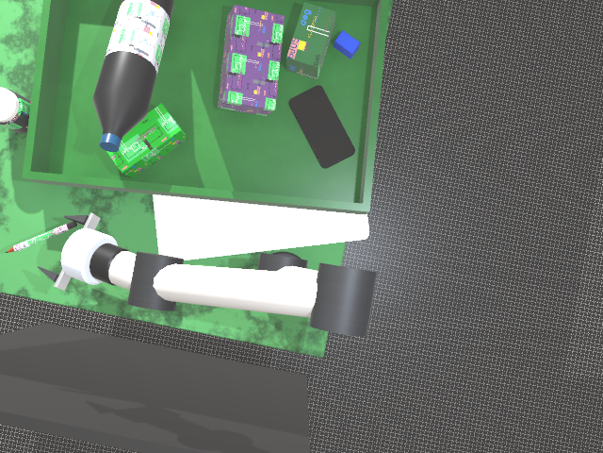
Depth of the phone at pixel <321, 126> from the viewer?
Looks like 114 centimetres.

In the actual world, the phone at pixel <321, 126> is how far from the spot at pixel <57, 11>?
approx 52 centimetres

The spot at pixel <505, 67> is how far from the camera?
About 191 centimetres from the camera.

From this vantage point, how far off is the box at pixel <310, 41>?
108 centimetres, roughly.

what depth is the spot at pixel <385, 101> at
The spot at pixel <385, 101> sits about 191 centimetres away.

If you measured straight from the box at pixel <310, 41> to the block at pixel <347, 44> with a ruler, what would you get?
That's roughly 8 centimetres.

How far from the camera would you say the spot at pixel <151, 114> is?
Roughly 107 centimetres from the viewpoint.

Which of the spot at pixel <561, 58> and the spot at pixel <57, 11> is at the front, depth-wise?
The spot at pixel <57, 11>, by the look of it.

